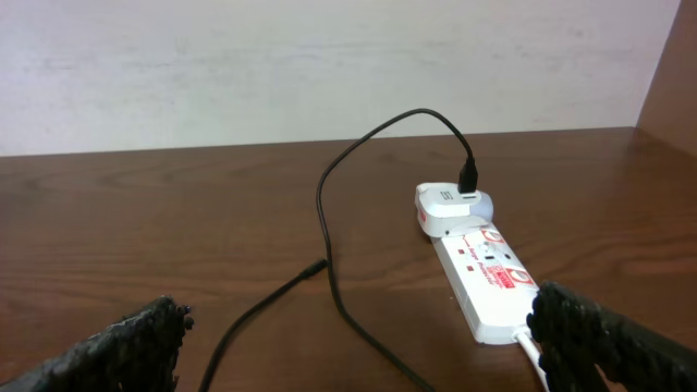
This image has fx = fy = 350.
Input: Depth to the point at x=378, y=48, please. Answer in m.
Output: The depth is 0.541 meters.
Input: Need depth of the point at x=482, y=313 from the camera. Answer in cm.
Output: That's 26.3 centimeters.
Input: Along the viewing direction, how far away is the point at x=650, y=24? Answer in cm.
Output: I'd estimate 54.1 centimeters.
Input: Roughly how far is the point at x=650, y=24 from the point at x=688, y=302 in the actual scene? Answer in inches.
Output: Somewhere around 18.5 inches.
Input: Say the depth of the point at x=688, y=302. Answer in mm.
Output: I'd estimate 293 millimeters.
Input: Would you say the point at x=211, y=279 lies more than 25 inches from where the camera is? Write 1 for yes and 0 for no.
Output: 0
